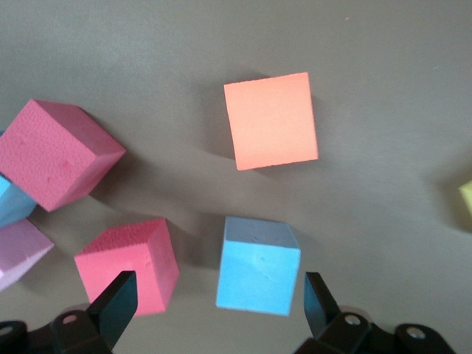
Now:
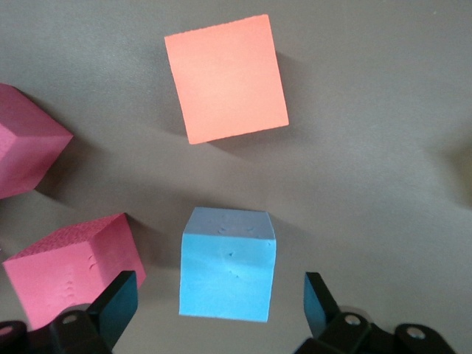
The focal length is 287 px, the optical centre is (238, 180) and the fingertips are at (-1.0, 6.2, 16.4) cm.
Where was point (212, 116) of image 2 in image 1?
[257, 149]
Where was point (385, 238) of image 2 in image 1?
[384, 249]
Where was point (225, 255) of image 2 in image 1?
[258, 259]
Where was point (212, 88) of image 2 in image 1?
[259, 127]
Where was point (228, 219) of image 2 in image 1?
[257, 229]
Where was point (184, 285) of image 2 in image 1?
[222, 282]
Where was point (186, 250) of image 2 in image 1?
[227, 254]
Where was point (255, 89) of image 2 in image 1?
[293, 130]
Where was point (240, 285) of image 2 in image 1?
[268, 284]
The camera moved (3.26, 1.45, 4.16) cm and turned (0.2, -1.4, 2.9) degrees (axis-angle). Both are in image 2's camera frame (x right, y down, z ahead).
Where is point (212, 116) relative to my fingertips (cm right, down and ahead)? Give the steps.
Match in image 1: (257, 149)
Lens distortion: small
Without the rotation = (257, 149) rotated by (-0.2, 1.4, -2.9) degrees = (262, 149)
Disparity in x = 262 - 212 = 50 px
Pixels from centre = 262 - 238 = 24 px
Depth = (focal length * move right - pixels from centre * move ahead) / disparity = (287 * 3.26 - 24 * 4.16) / 50 = (935.62 - 99.84) / 50 = 835.78 / 50 = 16.7 cm
Right of the camera = (x - centre x) * depth / focal length = (212 - 238) * 16.7 / 287 = -1.5 cm
Down from the camera = (y - centre y) * depth / focal length = (116 - 180) * 16.7 / 287 = -3.7 cm
From the fingertips = (right, down, depth) - fingertips = (-1.5, -3.7, 16.7) - (-1.0, 6.2, 16.4) = (-0.5, -9.9, 0.3) cm
Between the fingers? no
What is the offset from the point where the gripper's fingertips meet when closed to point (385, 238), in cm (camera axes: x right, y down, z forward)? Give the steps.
Match in image 1: (384, 249)
Lens distortion: small
Without the rotation = (384, 249) rotated by (-0.2, 1.4, -2.9) degrees = (396, 243)
Disparity in x = 396 - 385 = 11 px
Pixels from centre = 396 - 238 = 158 px
Depth = (focal length * move right - pixels from centre * move ahead) / disparity = (287 * 3.26 - 158 * 4.16) / 11 = (935.62 - 657.28) / 11 = 278.34 / 11 = 25.3 cm
Right of the camera = (x - centre x) * depth / focal length = (385 - 238) * 25.3 / 287 = 13.0 cm
Down from the camera = (y - centre y) * depth / focal length = (238 - 180) * 25.3 / 287 = 5.1 cm
From the fingertips = (right, down, depth) - fingertips = (13.0, 5.1, 25.3) - (-1.0, 6.2, 16.4) = (14.0, -1.1, 8.9) cm
Between the fingers? no
